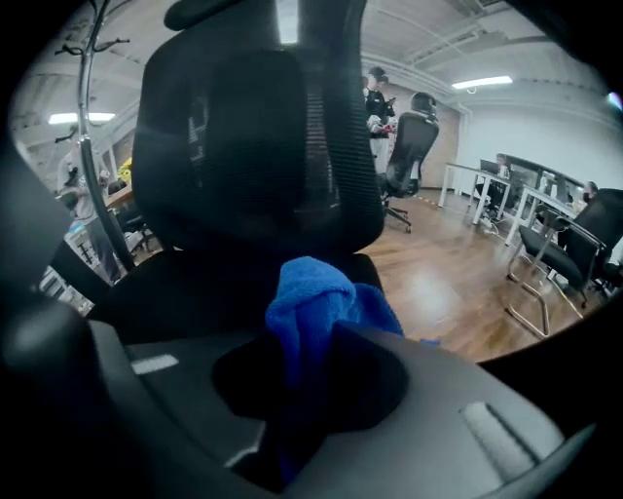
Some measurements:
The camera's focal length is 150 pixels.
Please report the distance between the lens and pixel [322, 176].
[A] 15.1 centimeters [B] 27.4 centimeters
A
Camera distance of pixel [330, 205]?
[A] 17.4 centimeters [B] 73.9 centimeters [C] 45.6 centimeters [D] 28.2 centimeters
A
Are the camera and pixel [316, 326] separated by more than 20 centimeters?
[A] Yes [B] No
B
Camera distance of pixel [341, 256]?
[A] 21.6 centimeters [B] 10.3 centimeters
A
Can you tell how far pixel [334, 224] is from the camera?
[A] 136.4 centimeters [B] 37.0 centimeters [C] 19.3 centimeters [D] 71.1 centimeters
C
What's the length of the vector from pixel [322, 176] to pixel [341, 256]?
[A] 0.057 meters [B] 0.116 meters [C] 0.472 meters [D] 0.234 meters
B
